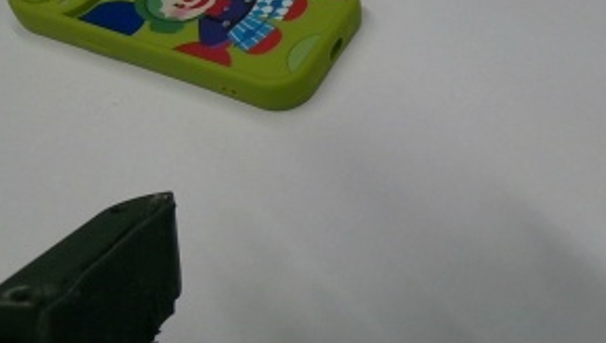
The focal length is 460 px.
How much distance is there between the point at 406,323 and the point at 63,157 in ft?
0.451

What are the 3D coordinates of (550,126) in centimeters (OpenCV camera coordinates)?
(9.4, -1.7, 16.3)

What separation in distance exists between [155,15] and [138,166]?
0.073 meters

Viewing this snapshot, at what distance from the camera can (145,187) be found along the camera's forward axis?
0.167m

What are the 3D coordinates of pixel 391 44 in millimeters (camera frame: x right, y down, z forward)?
(39, -56, 197)

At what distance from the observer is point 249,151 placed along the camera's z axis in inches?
6.73

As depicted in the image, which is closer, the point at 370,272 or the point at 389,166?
the point at 370,272

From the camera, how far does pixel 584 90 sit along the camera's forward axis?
0.563ft

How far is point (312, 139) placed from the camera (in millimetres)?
171

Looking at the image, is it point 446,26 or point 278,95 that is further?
point 446,26

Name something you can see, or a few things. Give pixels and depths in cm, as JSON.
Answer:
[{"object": "green case", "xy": [191, 11], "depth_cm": 20.5}]

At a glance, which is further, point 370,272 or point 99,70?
point 99,70

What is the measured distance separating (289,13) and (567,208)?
135mm

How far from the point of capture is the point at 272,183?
0.162 m

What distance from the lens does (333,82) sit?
0.188 metres

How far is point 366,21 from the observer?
0.208 m

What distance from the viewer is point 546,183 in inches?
5.88

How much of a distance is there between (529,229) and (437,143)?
44 millimetres
